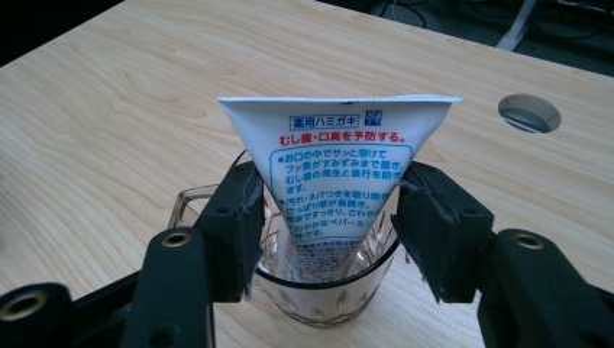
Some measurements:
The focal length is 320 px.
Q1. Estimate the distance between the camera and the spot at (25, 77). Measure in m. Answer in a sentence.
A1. It's roughly 0.371 m from the lens.

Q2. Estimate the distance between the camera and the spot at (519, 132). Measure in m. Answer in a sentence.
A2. It's roughly 0.263 m from the lens.

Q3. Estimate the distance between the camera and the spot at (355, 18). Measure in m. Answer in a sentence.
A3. It's roughly 0.390 m from the lens.

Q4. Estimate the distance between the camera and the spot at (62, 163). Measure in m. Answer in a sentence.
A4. It's roughly 0.285 m from the lens.

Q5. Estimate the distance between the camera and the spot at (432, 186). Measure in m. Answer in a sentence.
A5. It's roughly 0.086 m from the lens.

